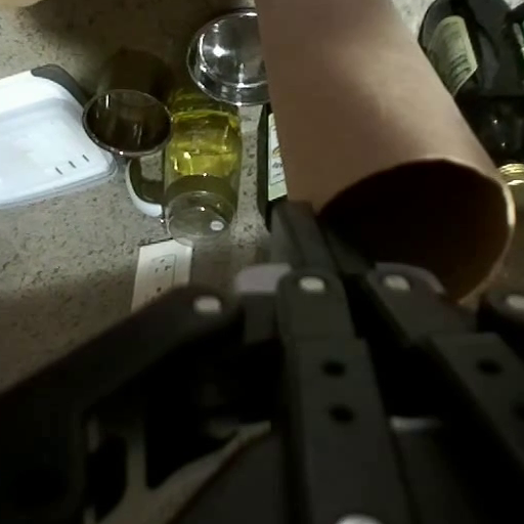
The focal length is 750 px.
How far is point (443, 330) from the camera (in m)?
0.109
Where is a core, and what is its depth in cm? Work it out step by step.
Position in the image: (349, 54)
Opposite edges: (280, 147), (426, 58)
Size in the image = sqrt((426 - 280)^2 + (147 - 58)^2) = 171 px
True size: about 4.2 cm
Depth = focal length * true size / size in the image = 750 * 4.2 / 171 = 18.4 cm
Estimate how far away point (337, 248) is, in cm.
14.3
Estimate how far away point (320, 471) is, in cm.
7.7
